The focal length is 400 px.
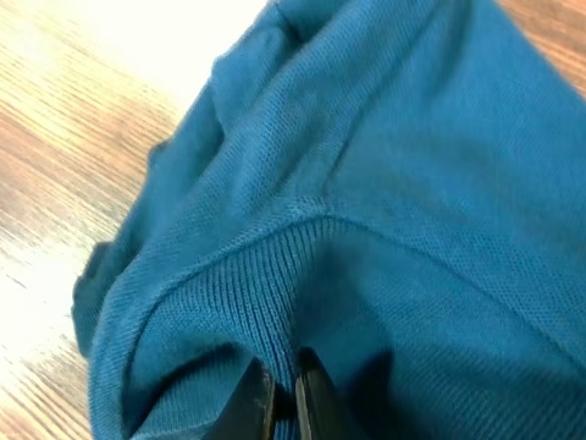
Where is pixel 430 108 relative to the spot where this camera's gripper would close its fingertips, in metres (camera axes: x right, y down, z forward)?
(0.054, -0.078, 0.059)

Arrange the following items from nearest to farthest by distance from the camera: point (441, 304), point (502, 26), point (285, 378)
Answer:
point (285, 378), point (441, 304), point (502, 26)

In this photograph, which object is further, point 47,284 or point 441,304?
point 47,284

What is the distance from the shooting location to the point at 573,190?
15.0cm

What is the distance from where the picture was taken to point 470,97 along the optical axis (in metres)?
0.155

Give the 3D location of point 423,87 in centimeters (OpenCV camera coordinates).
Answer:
(5.1, -5.2, 15.4)

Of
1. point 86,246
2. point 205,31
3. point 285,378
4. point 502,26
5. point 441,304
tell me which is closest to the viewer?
point 285,378

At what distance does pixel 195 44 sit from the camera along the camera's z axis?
192mm

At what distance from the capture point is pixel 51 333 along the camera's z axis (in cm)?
21.9

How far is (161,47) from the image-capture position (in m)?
0.196

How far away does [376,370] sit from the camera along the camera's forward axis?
0.139 metres

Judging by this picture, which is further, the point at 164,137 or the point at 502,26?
the point at 164,137

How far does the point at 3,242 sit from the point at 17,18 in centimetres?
12.4

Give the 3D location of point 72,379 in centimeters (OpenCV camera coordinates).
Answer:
(-12.2, 8.8, 21.7)

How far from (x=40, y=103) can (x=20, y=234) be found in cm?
7.3

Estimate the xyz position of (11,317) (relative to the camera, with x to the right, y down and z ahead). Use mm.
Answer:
(-161, 55, 224)

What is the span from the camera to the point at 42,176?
215 mm

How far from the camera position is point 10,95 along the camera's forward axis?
217mm

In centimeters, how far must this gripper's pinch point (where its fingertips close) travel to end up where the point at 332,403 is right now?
3.1

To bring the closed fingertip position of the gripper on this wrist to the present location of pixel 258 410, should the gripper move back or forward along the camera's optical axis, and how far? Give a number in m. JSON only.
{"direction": "back", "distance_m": 0.032}

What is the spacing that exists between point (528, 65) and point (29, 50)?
0.245m

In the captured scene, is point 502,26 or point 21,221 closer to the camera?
point 502,26

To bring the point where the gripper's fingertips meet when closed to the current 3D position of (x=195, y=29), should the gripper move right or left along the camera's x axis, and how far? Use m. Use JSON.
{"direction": "left", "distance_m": 0.047}

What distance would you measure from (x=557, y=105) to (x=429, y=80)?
52 millimetres

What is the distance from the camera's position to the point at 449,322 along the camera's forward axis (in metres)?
0.137

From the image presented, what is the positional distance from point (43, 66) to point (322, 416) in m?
0.234
